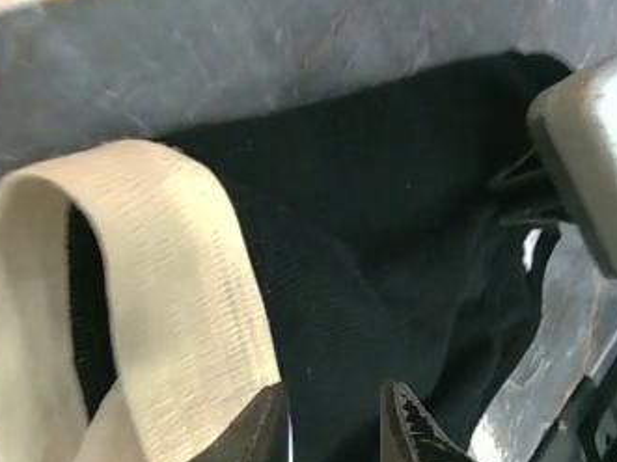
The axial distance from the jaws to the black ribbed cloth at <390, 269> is 2.9 in.
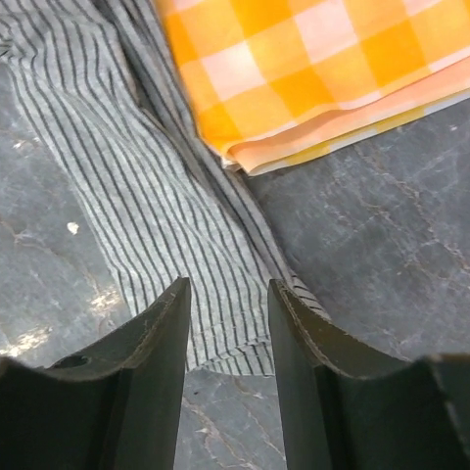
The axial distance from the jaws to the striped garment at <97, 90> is 3.5 in.
